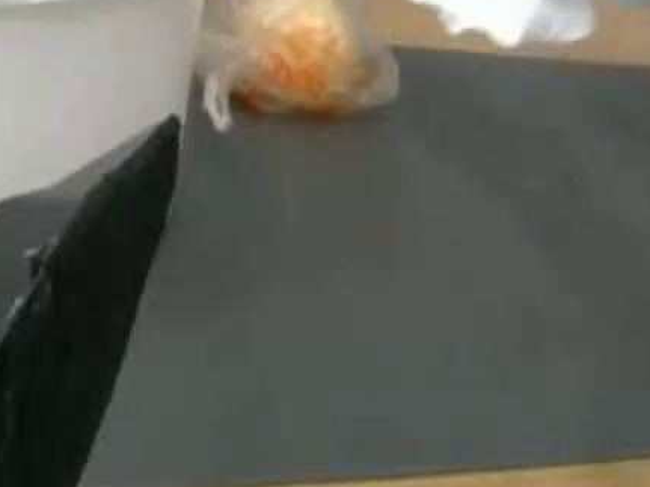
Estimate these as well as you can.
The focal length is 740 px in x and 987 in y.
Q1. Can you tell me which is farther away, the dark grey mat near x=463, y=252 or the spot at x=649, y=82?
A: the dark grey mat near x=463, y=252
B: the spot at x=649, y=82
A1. B

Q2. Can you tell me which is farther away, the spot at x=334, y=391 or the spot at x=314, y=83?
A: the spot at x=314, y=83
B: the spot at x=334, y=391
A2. A

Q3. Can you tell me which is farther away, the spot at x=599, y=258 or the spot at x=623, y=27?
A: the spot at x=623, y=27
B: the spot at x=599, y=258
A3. A

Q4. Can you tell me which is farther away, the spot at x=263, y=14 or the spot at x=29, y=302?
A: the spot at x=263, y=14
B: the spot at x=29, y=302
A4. A

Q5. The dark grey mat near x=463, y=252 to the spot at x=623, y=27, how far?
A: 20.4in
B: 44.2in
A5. A

